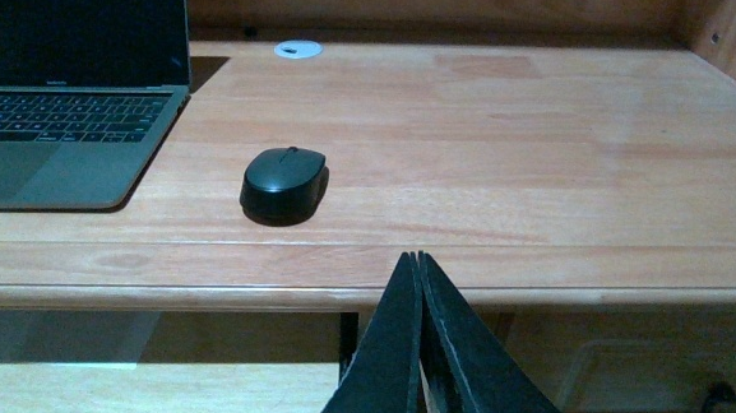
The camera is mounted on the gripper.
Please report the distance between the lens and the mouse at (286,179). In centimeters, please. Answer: About 38 cm
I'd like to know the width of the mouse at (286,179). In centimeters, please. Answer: About 6 cm
